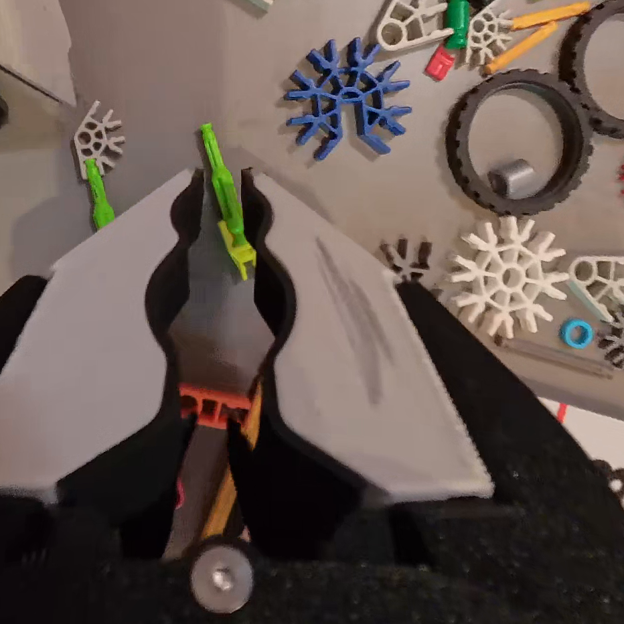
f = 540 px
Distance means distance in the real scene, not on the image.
distance from the point at 164,315 to the point at 414,205 is roughly ten centimetres
The picture puts the point at 296,315 at a depth of nine centimetres.
In this image, the depth of the point at 414,205 is roughly seventeen centimetres.
The depth at the point at 358,369 is eight centimetres.
In the real scene, the point at 358,369 and the point at 283,155 are separated by ten centimetres, point to point.
